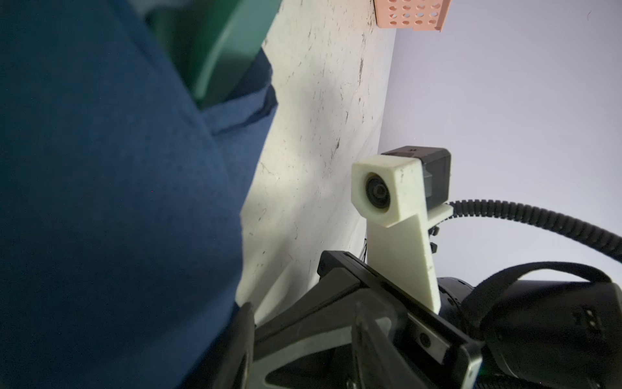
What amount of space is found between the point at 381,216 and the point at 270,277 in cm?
7.2

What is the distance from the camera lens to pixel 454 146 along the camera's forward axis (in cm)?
58.1

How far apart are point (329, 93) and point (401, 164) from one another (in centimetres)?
9.8

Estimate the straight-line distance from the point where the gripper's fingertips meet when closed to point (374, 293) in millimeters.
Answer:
48

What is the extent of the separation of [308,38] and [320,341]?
15.0cm

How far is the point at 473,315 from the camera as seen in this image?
5.82 inches

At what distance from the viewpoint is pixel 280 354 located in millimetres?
100

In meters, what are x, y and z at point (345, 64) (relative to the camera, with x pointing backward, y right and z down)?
(-0.202, 0.038, -0.110)

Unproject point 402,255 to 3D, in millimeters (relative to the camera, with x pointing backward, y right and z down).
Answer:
(-124, 55, 34)

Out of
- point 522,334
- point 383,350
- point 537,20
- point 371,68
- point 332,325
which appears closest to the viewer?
point 383,350

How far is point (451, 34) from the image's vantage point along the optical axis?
0.559 m

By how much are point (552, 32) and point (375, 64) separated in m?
0.473

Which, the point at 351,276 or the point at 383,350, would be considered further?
the point at 351,276

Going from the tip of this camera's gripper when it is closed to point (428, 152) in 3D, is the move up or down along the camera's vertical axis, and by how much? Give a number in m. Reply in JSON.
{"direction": "up", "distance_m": 0.070}

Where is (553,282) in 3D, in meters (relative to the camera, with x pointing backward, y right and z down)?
(-0.130, 0.148, 0.050)

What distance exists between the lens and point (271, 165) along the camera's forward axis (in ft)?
0.369

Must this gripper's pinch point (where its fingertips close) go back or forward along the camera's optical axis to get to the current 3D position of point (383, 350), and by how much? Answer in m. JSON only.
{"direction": "back", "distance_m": 0.027}

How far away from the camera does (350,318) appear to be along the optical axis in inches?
4.27

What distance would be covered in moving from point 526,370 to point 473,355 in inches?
2.73

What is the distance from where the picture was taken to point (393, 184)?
10.3 cm

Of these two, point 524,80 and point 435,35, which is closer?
point 524,80

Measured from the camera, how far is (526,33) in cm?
50.2

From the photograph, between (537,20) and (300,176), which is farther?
(537,20)

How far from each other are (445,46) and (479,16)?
8.4cm

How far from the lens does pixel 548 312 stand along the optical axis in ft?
0.398

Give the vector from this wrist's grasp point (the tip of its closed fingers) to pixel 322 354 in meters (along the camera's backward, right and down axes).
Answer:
(-0.036, 0.011, 0.040)

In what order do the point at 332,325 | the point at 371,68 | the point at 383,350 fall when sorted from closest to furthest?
the point at 383,350, the point at 332,325, the point at 371,68
